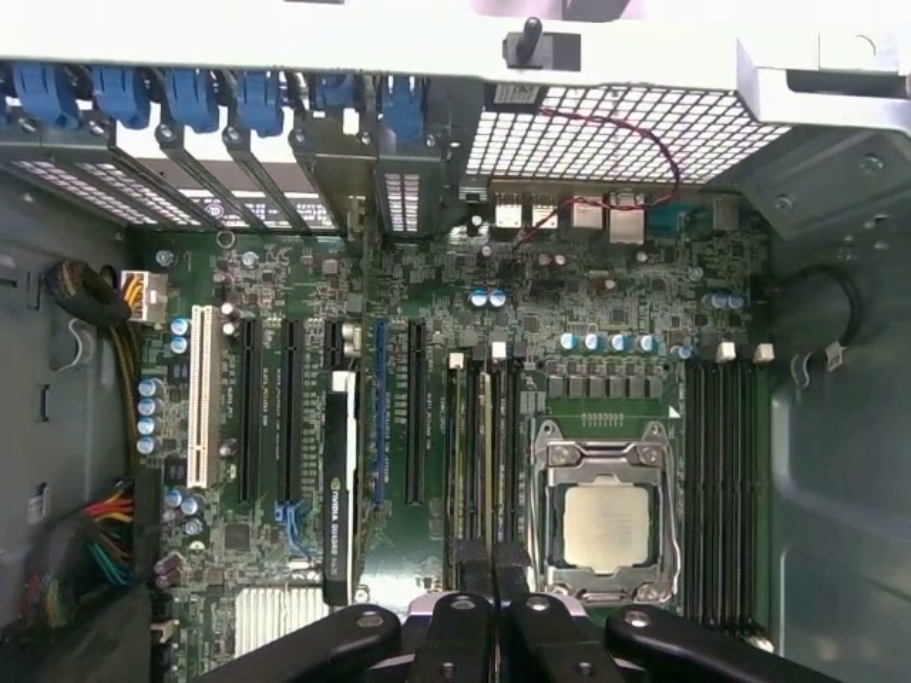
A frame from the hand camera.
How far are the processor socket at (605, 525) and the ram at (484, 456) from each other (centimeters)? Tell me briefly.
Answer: It's about 7.0 centimeters.
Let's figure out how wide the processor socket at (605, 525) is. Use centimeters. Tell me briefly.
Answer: Something like 7.3 centimeters.
